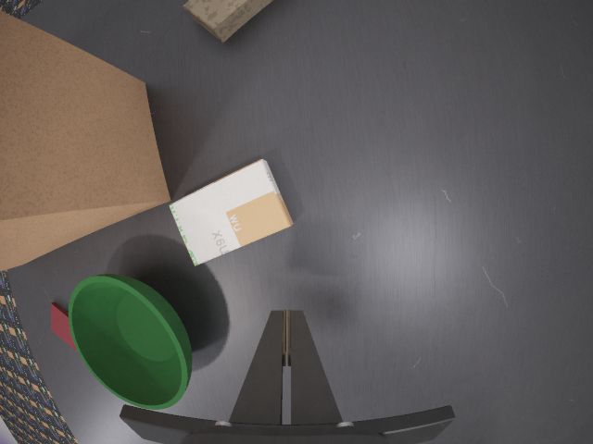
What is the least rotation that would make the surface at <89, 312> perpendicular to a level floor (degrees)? ~26°
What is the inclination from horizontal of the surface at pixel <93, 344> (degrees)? ~69°
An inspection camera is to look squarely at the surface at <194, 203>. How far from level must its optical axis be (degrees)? ~90°
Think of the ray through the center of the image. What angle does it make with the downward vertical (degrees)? ~8°
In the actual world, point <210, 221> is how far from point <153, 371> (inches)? ~5 in
